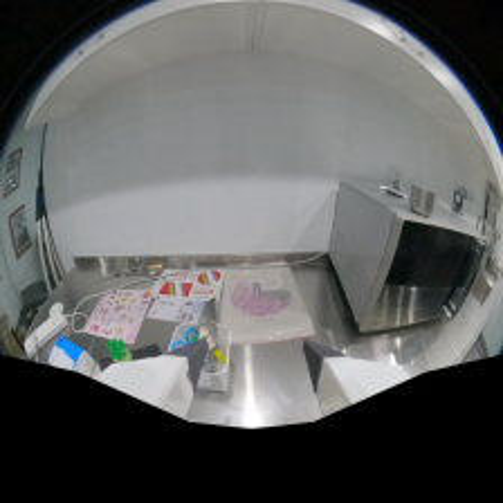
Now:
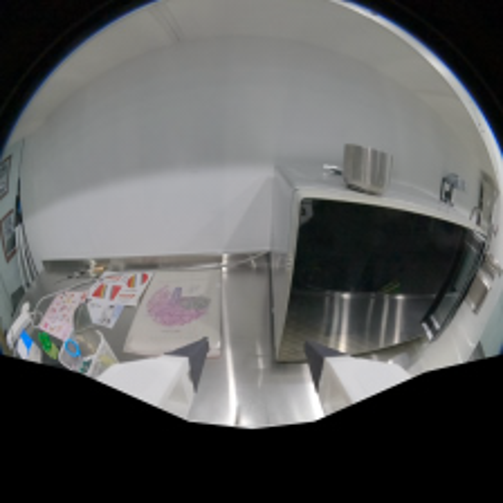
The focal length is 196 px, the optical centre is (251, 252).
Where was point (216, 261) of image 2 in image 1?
[284, 260]
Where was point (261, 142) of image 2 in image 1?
[329, 160]
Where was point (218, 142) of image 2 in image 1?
[295, 156]
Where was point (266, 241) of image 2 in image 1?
[325, 244]
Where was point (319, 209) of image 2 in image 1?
[409, 226]
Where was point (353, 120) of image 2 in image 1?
[393, 145]
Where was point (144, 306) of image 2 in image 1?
[228, 301]
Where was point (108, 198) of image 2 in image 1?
[178, 197]
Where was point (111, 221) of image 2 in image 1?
[178, 219]
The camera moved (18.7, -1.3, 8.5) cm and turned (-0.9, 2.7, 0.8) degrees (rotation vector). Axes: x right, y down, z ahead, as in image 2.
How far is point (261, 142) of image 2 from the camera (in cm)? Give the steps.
In image 1: (329, 160)
Lens distortion: too large to triangulate
Depth ≈ 45.2 cm
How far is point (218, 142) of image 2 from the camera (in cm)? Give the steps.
In image 1: (295, 156)
Lens distortion: too large to triangulate
Depth ≈ 44.4 cm
